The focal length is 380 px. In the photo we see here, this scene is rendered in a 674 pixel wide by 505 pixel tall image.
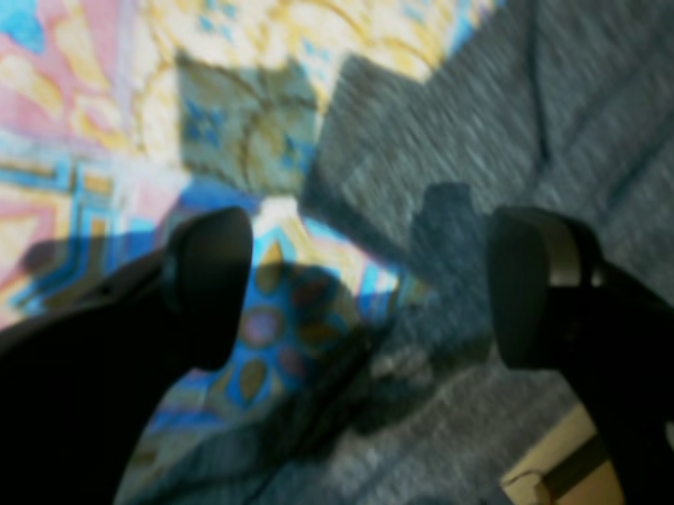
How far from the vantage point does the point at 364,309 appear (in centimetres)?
16.7

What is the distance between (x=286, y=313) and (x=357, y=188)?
2.28 inches

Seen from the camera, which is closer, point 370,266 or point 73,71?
point 73,71

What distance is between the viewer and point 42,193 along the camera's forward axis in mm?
123

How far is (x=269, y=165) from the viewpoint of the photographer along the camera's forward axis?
0.139m

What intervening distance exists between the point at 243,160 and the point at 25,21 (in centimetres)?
6.4

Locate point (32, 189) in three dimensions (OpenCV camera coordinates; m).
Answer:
(-0.088, -0.019, 0.122)

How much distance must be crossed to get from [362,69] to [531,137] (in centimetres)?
8.2

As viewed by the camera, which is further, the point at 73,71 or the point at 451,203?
the point at 451,203

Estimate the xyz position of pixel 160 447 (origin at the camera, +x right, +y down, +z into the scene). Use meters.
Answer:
(-0.069, 0.077, 0.159)

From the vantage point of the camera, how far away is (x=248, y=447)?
170 mm

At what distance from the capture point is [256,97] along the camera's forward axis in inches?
5.18

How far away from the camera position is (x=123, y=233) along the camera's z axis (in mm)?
133

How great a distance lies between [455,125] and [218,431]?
0.160 metres

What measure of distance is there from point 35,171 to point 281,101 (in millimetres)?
75

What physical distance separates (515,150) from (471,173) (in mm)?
24

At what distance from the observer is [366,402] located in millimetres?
180

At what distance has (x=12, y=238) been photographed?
0.124 m

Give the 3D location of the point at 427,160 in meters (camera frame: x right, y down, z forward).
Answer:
(0.037, -0.038, 0.153)

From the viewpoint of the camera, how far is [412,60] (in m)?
0.140

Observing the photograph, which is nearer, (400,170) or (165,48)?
(165,48)
